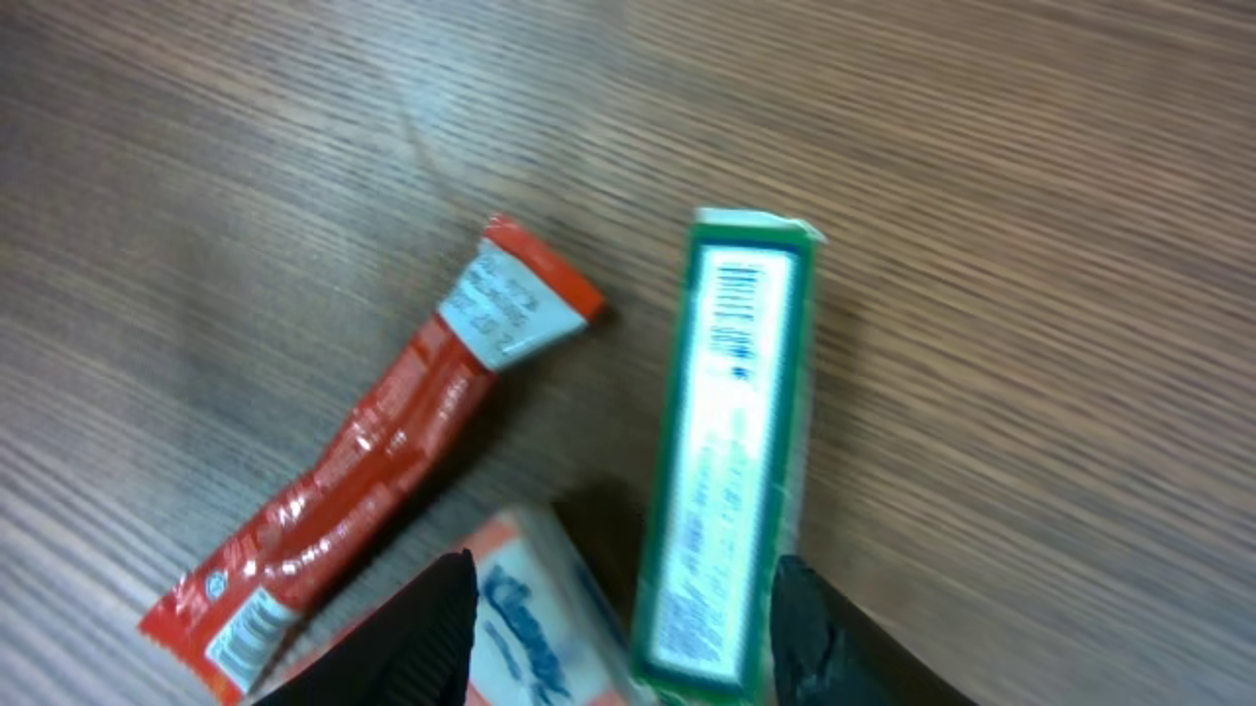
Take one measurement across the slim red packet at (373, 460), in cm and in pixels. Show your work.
Actual span ≈ 14.3 cm
Edges: (192, 668), (554, 255)
Apparent span = √((554 − 192)² + (668 − 255)²) = 549 px
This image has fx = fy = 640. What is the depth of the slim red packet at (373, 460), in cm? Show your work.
Distance = focal length × actual span / apparent span = 640 × 14.3 / 549 = 16.7 cm
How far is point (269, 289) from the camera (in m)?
0.184
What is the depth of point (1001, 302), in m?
0.148
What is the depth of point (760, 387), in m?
0.124
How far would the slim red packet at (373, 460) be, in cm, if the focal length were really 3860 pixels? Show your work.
Distance = focal length × actual span / apparent span = 3860 × 14.3 / 549 = 100.5 cm
